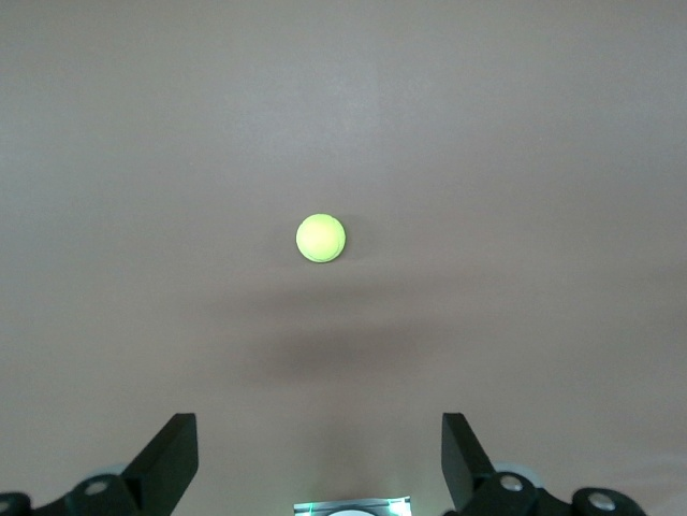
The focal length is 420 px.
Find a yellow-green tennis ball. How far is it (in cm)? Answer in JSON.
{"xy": [320, 235], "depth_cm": 54.2}
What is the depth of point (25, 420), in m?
0.644
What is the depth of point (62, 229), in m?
0.591
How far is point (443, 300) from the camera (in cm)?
61.3
